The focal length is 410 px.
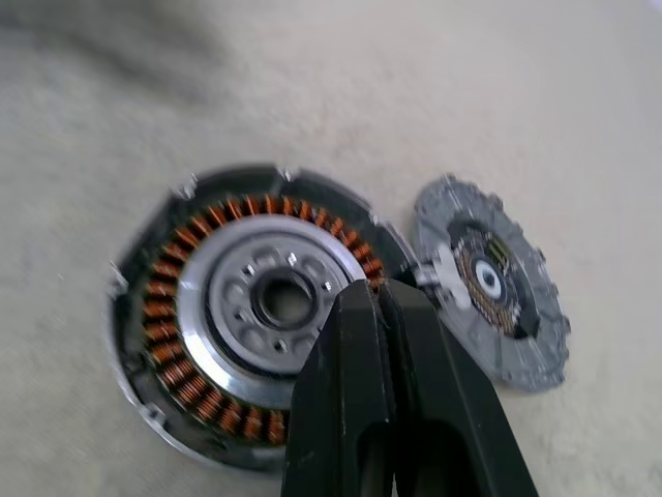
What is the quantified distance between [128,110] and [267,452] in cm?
13.5

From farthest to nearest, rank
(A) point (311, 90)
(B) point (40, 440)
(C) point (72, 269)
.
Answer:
1. (A) point (311, 90)
2. (C) point (72, 269)
3. (B) point (40, 440)

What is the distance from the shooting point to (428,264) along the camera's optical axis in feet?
0.455

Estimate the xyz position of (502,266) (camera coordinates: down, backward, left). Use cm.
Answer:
(0.7, -17.4, -7.7)

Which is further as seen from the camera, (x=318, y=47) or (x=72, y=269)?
(x=318, y=47)

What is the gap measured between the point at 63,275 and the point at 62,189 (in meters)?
0.031

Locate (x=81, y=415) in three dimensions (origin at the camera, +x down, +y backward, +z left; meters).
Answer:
(0.044, -0.108, 0.065)

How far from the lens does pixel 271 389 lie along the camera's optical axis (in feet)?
0.360

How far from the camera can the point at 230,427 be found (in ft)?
0.343

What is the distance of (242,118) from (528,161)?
6.80 inches

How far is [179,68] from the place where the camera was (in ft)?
0.588

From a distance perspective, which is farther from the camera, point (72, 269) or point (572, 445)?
point (572, 445)

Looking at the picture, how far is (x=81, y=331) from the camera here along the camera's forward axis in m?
0.118

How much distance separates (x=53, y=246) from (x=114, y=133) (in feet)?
0.166

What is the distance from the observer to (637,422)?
0.179 meters

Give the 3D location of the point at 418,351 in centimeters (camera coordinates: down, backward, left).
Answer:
(1.6, -6.6, -1.5)

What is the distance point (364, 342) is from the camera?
2.66 inches

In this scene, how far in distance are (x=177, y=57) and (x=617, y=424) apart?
252 millimetres

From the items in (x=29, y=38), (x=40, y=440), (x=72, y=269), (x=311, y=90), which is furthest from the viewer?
(x=311, y=90)

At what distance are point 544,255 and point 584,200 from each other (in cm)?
6.9

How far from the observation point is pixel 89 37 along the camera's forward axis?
169 mm

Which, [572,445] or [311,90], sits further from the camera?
[311,90]

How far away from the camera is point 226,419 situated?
0.105 m
